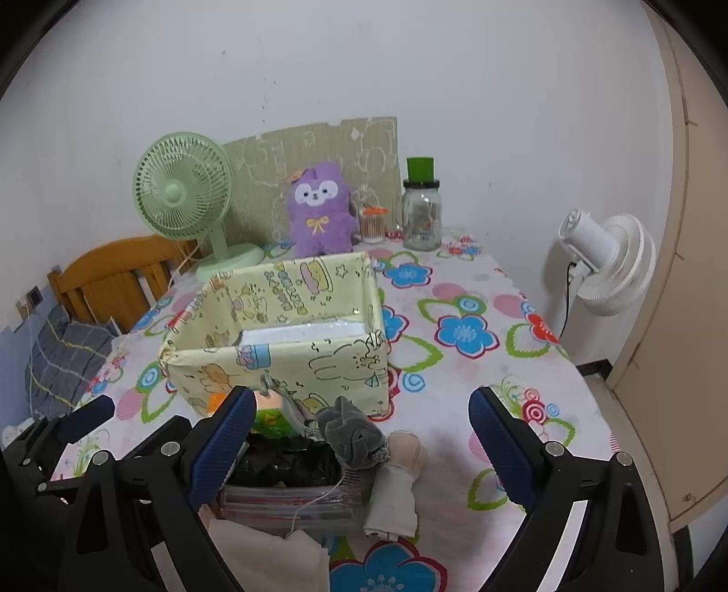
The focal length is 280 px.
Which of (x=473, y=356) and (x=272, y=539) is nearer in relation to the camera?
(x=272, y=539)

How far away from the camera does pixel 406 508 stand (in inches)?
6.27

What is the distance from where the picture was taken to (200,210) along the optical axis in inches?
16.66

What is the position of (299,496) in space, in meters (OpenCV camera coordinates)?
(-0.044, 0.128, 0.160)

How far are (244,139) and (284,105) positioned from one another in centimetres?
12.4

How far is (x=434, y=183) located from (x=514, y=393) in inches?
15.53

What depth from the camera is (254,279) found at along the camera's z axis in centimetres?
32.0

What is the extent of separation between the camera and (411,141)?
0.55 m

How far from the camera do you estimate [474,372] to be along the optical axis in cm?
27.7

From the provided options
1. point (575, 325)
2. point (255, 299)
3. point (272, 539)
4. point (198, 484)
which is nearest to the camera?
point (198, 484)

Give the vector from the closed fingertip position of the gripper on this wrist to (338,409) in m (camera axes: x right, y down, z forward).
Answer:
(-0.018, 0.036, 0.068)

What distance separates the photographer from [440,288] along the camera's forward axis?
0.42 meters

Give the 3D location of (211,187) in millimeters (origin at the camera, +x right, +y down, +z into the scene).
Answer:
(-265, -220, 408)

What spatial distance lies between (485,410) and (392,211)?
2.009 feet

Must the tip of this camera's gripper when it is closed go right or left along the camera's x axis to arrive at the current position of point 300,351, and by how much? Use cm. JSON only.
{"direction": "left", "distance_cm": 4.4}

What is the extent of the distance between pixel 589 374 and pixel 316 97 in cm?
155.9

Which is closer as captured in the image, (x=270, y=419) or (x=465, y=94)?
(x=270, y=419)

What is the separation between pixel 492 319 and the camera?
348mm

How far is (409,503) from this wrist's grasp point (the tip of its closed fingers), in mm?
110

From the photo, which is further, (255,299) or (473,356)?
(255,299)

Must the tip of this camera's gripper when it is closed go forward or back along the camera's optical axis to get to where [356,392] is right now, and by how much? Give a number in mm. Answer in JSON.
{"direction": "forward", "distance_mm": 92}

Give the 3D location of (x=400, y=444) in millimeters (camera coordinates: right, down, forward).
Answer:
(31, 107, 206)

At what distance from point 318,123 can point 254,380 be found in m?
0.57

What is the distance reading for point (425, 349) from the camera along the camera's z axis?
1.034 feet

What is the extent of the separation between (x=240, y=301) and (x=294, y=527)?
0.883 ft

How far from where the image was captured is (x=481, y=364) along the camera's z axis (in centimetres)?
28.5

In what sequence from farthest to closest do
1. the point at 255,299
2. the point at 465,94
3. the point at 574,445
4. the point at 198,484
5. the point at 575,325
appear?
the point at 575,325 > the point at 465,94 > the point at 255,299 > the point at 574,445 > the point at 198,484
